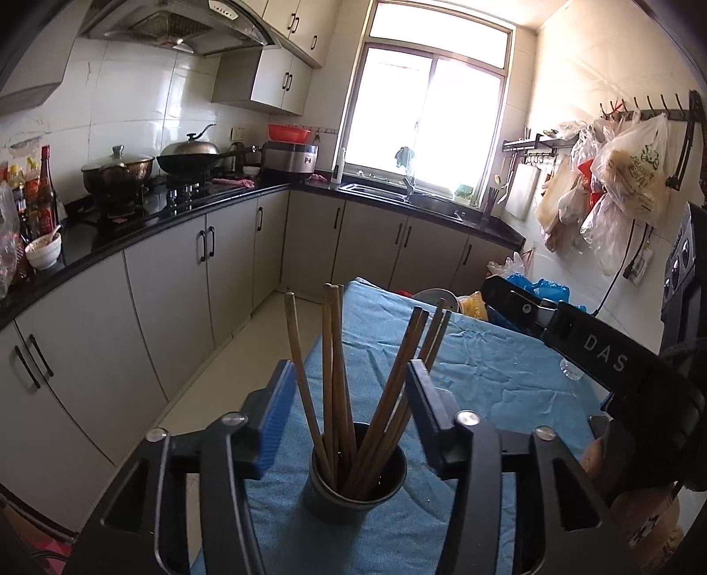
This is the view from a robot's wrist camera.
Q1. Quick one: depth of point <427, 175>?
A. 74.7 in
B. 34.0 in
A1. A.

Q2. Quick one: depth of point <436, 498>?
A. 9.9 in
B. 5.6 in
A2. A.

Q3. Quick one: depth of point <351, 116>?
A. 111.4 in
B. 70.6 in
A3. B.

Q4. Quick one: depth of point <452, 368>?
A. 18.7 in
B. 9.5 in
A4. A.

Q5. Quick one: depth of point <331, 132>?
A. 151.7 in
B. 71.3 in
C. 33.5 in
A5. B.

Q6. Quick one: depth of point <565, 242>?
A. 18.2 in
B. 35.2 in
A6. B.

